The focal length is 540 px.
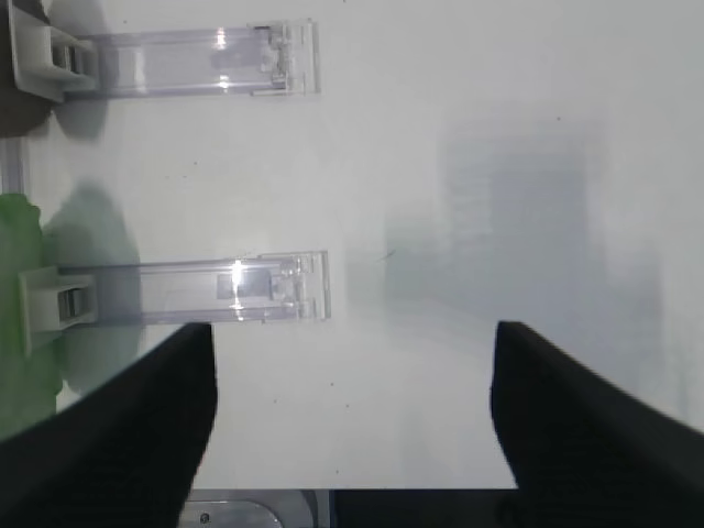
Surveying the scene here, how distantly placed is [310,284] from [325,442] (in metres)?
0.090

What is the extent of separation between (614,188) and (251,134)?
0.648 feet

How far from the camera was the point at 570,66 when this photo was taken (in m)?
0.285

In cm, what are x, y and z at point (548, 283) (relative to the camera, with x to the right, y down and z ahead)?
(10.5, 2.0, 29.3)

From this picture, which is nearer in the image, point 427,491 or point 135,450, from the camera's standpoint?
point 135,450

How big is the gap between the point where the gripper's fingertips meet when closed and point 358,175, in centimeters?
18.4

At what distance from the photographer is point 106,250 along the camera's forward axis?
0.993 feet

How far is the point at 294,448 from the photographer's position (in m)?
0.306

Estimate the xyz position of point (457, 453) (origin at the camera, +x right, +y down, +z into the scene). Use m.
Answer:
(0.057, 0.115, 0.301)

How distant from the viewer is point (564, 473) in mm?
86

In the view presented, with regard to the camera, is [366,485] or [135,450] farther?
[366,485]

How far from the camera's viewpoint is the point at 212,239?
0.300m

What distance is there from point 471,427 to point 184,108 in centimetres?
23.7

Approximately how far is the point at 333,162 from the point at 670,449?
242 millimetres

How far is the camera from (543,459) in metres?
0.095

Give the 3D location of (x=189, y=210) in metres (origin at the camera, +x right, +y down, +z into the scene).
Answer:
(-0.092, -0.020, 0.300)

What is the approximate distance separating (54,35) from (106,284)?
13.0cm

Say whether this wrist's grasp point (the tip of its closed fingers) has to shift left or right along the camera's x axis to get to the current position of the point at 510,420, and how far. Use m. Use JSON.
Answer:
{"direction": "right", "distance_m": 0.032}

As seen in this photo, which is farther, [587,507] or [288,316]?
[288,316]

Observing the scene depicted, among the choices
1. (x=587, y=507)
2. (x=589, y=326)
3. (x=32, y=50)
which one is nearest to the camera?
(x=587, y=507)

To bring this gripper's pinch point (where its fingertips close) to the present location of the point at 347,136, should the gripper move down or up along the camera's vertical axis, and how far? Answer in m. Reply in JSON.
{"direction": "up", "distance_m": 0.085}

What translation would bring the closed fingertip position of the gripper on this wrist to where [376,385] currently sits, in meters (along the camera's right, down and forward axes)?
(0.013, 0.052, 0.179)

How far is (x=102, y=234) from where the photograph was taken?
0.302 meters

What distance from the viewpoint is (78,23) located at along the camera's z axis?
0.972 ft

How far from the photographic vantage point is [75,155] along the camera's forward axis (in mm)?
301

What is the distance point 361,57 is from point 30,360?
227mm

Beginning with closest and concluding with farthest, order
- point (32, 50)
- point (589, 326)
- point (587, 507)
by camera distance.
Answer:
point (587, 507) < point (32, 50) < point (589, 326)
